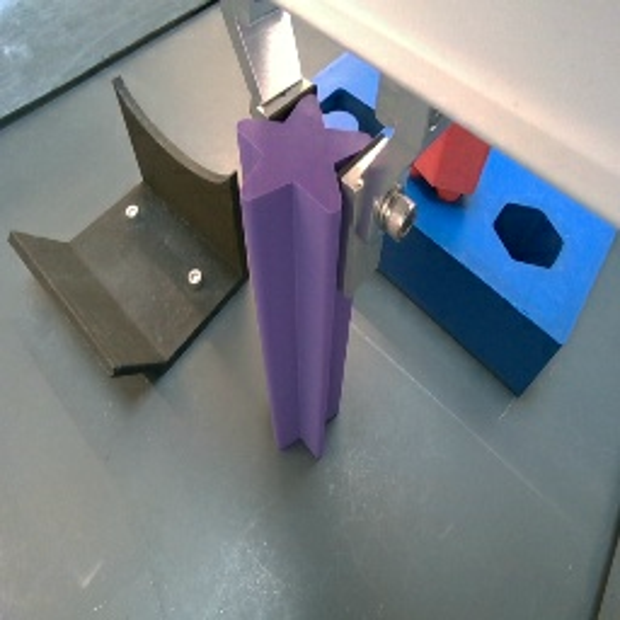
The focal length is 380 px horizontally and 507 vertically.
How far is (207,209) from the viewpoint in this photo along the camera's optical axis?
0.850ft

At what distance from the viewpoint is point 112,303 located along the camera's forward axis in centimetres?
25.7

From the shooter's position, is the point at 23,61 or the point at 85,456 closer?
the point at 85,456

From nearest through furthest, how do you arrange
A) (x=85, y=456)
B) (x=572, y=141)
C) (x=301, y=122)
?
(x=572, y=141) → (x=301, y=122) → (x=85, y=456)

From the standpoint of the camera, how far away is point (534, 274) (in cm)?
22.4

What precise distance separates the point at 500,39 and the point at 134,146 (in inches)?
11.37

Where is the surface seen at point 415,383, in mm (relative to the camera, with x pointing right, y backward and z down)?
(74, -247, 36)

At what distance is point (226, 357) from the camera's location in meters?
0.253

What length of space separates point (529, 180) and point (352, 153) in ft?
0.636

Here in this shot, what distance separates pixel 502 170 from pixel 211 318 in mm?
219

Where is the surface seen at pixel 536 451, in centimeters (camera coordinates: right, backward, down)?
(14.2, -22.9, 6.5)

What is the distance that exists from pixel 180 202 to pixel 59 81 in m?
0.208

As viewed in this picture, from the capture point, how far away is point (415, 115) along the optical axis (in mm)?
97

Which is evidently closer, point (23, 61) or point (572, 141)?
point (572, 141)

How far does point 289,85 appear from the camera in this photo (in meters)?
0.145

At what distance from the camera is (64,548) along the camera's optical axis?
20.2 centimetres

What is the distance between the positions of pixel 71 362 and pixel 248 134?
0.192 metres

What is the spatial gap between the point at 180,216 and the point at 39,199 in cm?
12.6

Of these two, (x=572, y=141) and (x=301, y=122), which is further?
(x=301, y=122)

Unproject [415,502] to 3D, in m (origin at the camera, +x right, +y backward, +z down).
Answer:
(0.064, -0.215, 0.083)

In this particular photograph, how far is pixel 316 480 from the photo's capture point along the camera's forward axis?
0.721 feet

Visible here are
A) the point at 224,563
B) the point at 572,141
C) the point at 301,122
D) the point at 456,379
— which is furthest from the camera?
the point at 456,379

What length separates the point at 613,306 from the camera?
277 mm
